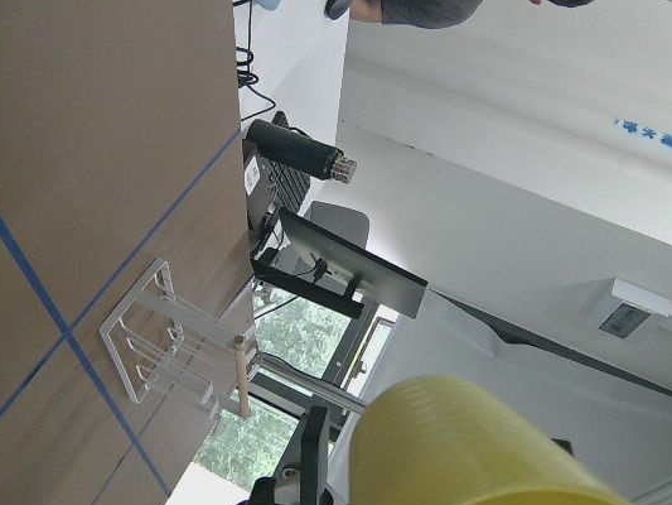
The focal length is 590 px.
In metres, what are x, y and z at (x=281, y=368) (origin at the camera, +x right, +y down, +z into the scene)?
(-0.137, 0.291, 1.474)

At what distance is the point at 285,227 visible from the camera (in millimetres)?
1210

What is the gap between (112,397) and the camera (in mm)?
846

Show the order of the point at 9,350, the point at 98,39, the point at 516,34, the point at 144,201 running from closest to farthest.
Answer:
1. the point at 98,39
2. the point at 9,350
3. the point at 144,201
4. the point at 516,34

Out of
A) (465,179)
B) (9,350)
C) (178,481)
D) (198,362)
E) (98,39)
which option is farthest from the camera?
(465,179)

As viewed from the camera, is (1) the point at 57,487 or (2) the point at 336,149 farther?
(2) the point at 336,149

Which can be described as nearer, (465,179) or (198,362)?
(198,362)

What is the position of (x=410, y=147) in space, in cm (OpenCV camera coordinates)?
(31.1, -44.1, 246.9)

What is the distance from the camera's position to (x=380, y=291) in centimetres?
129.6

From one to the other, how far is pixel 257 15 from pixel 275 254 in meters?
0.705

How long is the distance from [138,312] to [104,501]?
1.254 feet

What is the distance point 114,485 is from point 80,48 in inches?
29.90

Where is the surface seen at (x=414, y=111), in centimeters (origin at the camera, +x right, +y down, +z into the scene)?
(34.0, -61.4, 257.4)

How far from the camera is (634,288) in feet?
8.272

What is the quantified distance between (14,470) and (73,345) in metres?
0.160

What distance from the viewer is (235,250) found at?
1.084 metres

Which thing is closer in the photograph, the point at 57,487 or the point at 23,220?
the point at 23,220

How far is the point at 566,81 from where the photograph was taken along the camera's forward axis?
2711 mm

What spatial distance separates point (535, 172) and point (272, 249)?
1.332 metres

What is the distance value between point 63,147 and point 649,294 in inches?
99.94

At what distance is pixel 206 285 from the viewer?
3.341 ft

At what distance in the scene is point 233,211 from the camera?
1002 mm

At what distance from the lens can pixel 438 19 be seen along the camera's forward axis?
1.718 m
